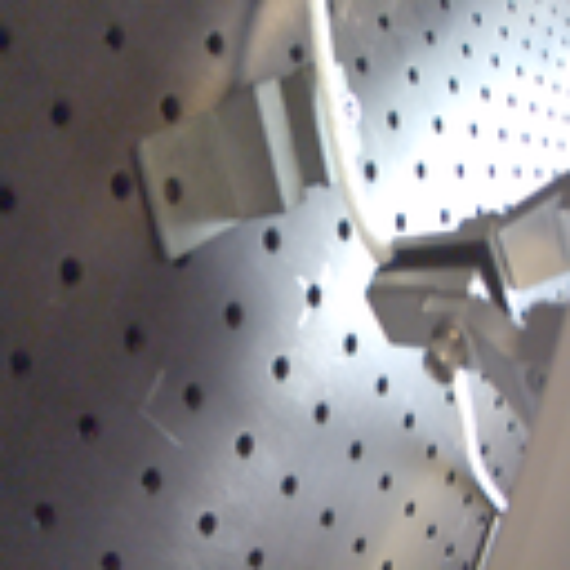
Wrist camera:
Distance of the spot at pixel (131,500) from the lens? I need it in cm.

13.6 cm

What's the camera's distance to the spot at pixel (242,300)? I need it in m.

0.159 m

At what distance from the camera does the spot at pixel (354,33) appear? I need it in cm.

18.8 cm

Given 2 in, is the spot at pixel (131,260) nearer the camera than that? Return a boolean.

false

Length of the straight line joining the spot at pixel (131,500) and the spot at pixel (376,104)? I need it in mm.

154 mm

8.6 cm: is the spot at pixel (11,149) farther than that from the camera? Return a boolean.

true

